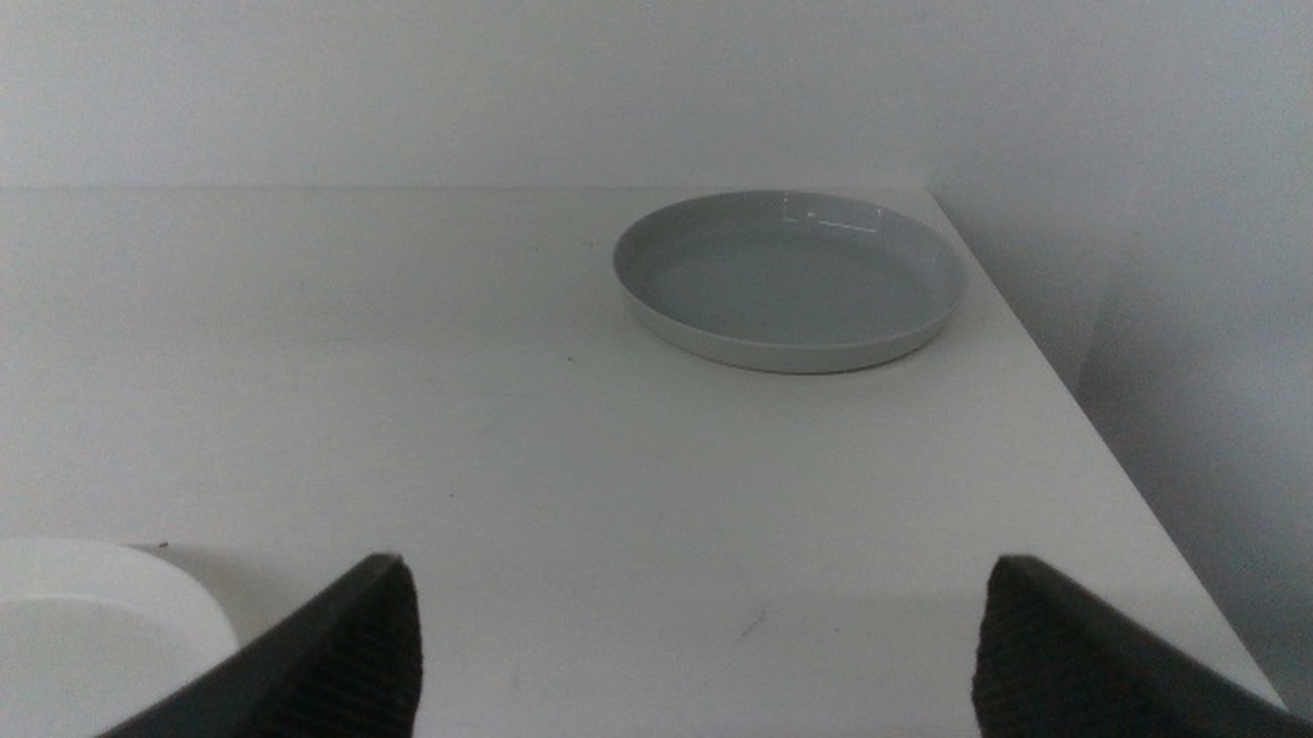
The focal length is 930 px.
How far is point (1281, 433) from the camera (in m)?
0.49
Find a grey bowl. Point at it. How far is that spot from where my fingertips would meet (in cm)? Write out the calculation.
Where the fingertips would meet: at (708, 615), depth ≈ 11.9 cm
Grey bowl: at (794, 283), depth ≈ 51.4 cm
Ahead = object depth − fingertip depth = 51.4 − 11.9 = 39.5 cm
Right of the fingertips ≈ 7.0 cm
Down from the fingertips ≈ -7.8 cm
Distance = √(ahead² + right² + down²) = √(39.5² + 7.0² + (-7.8)²) = 40.9 cm
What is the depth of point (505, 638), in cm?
30.2
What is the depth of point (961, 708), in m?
0.28
